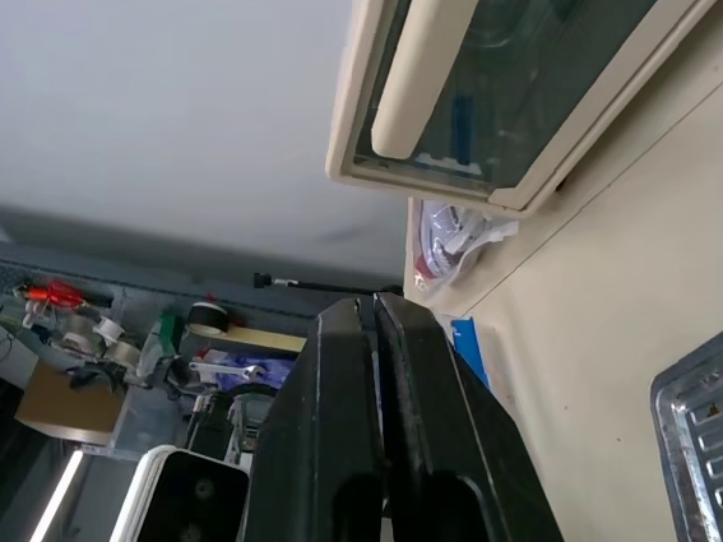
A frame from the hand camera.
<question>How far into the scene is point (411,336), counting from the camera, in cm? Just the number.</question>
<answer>7.6</answer>
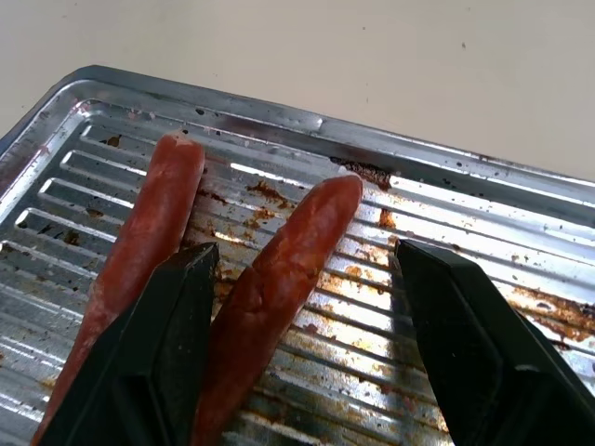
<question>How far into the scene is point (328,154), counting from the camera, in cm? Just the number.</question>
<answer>12.4</answer>
